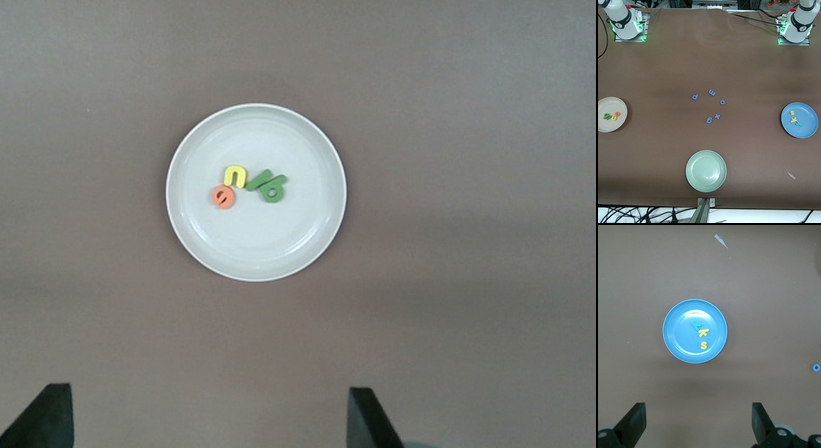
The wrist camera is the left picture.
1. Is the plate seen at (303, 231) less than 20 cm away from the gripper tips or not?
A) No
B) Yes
A)
